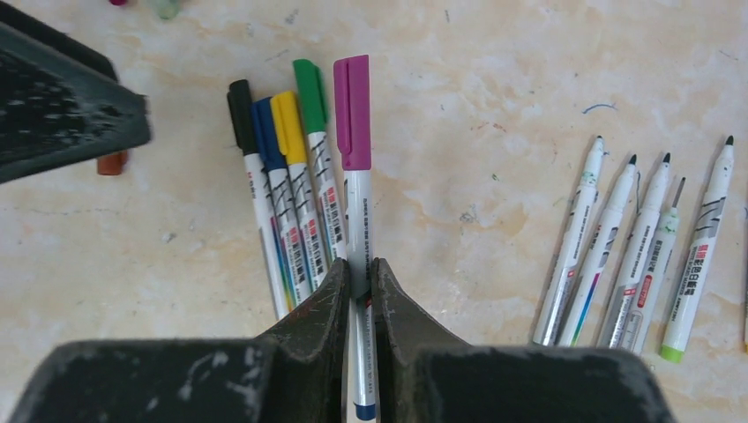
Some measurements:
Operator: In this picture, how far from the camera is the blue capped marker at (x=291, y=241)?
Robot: 0.207 m
